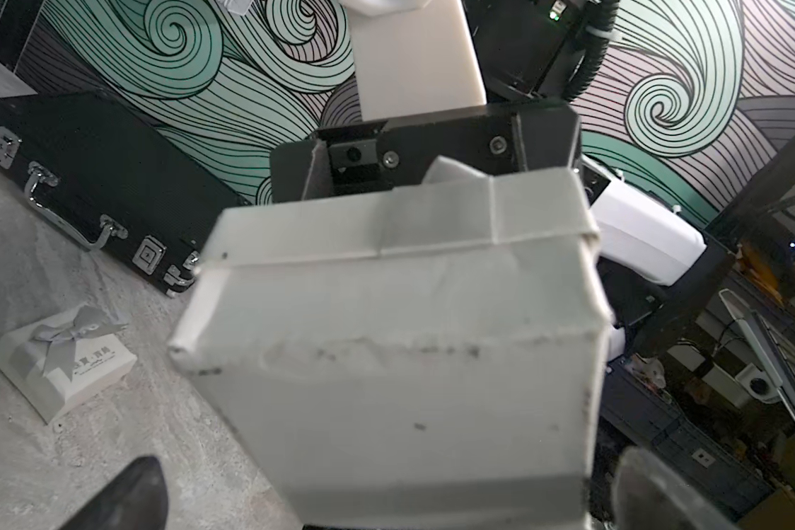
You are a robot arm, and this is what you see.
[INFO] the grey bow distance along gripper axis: 24.7 centimeters.
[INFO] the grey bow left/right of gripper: Left.
